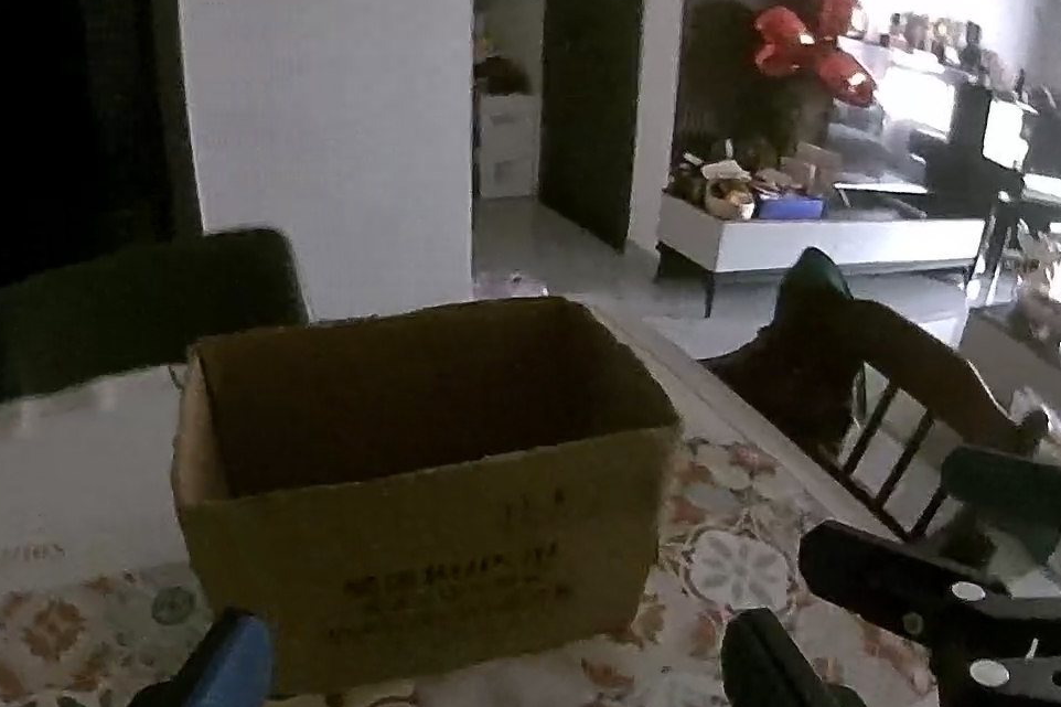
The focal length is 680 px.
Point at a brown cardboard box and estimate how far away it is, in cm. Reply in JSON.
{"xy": [433, 490], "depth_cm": 28.1}
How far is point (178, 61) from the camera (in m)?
1.055
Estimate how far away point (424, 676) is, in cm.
36.4
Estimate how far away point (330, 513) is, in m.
0.274
